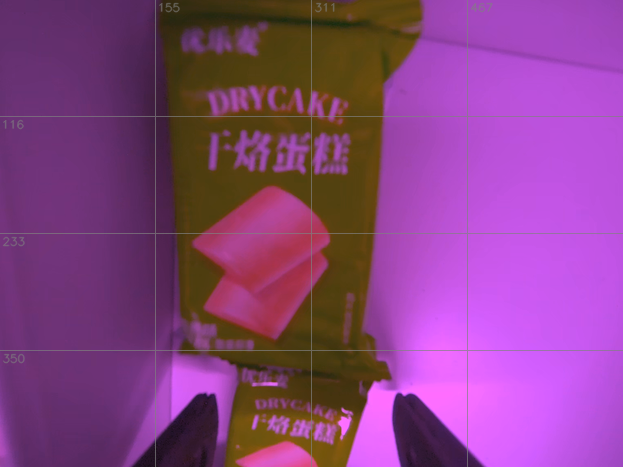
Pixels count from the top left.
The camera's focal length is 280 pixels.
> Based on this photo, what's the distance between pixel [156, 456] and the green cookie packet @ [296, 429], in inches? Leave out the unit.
1.6
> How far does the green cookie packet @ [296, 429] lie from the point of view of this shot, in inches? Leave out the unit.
3.3
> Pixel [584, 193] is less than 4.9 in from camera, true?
Yep
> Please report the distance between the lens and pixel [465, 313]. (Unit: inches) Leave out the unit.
3.6
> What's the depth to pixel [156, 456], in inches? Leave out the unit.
2.4
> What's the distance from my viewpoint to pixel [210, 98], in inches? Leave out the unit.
2.5
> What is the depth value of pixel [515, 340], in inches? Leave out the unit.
3.7
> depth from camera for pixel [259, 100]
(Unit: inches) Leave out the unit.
2.5
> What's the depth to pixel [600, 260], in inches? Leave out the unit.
3.4
